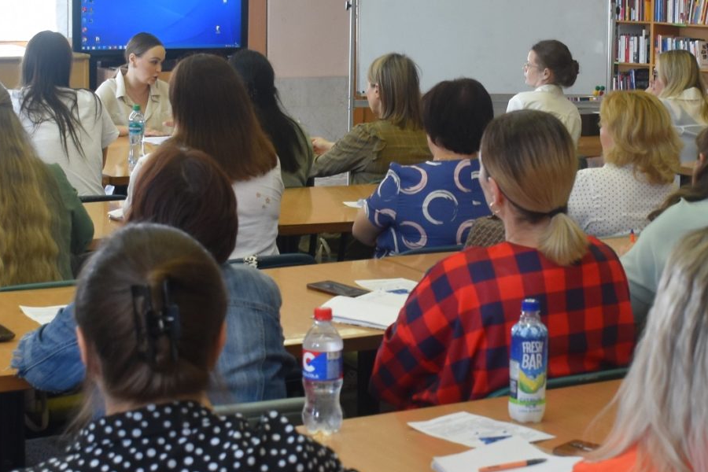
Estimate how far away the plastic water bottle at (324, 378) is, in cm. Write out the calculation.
Endpoints: (322, 306), (322, 435)
Real span ≈ 24.0 cm
Apparent span = 435 - 306 = 129 px
Focal length ≈ 1530 px
Distance = focal length · real span / apparent span = 1530 · 24.0 / 129 = 284.7 cm
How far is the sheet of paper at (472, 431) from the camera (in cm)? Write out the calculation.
Endpoints: (409, 422), (553, 438)
Real span ≈ 27.1 cm
Apparent span = √((553 - 409)² + (438 - 422)²) = 145 px
Distance = focal length · real span / apparent span = 1530 · 27.1 / 145 = 286.0 cm
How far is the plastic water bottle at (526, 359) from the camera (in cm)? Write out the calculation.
Endpoints: (530, 297), (527, 423)
Real span ≈ 23.9 cm
Apparent span = √((530 - 527)² + (423 - 297)²) = 126 px
Distance = focal length · real span / apparent span = 1530 · 23.9 / 126 = 290.2 cm
